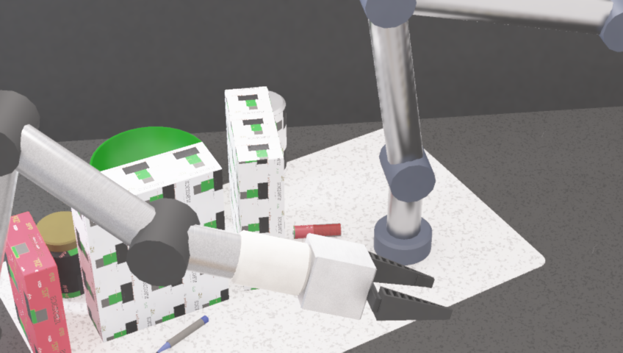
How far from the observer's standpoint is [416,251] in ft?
5.284

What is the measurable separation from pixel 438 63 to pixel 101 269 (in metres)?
0.881

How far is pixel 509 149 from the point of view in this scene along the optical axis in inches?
72.10

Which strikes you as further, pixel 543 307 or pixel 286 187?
pixel 286 187

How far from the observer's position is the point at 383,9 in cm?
138.0

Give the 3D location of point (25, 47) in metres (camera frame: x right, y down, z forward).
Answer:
(-0.472, -0.213, 2.013)

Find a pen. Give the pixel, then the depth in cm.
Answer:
(184, 333), 151.3 cm

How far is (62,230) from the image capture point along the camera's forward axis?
1535mm

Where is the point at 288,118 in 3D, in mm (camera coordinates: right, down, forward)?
(-41, -102, 2158)

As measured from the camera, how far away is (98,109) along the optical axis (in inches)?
82.82

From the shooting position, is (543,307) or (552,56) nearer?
(543,307)

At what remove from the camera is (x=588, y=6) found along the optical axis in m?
1.495

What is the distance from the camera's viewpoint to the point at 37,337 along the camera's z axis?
143.0 centimetres

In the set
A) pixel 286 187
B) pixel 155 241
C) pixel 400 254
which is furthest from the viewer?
pixel 286 187

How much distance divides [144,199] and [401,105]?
330 millimetres

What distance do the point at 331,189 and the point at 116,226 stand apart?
65.2 centimetres

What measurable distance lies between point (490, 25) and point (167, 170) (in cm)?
84.0

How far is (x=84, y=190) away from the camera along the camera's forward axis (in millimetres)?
1138
